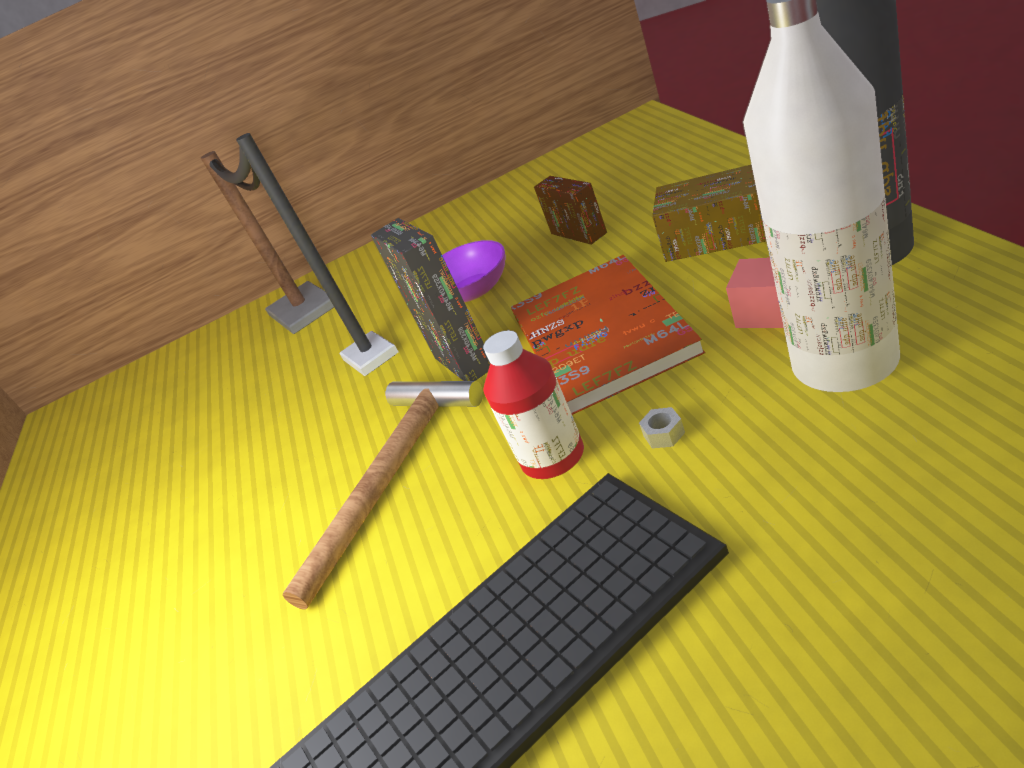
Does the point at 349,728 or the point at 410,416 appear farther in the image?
the point at 410,416

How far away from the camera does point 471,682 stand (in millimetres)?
565

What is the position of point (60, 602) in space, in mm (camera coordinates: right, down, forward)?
(-470, 227, 837)

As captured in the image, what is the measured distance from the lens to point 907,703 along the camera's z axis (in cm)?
46.5

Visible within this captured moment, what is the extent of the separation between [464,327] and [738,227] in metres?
0.320

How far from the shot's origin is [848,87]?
1.751 ft

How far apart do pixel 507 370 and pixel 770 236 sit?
231 mm

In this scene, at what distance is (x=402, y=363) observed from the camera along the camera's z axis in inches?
37.90

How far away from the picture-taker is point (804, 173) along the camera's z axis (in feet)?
1.830

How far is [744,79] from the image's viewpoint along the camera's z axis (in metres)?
2.976

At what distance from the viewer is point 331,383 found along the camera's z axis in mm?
986

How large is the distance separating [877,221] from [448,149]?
0.806m

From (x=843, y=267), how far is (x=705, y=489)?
0.653ft

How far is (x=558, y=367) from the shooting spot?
81.2cm

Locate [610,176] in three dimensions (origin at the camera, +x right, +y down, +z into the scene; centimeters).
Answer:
(14.2, -29.9, 115.9)

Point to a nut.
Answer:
[665, 433]

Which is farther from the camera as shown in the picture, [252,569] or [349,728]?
[252,569]

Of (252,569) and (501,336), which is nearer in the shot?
(501,336)
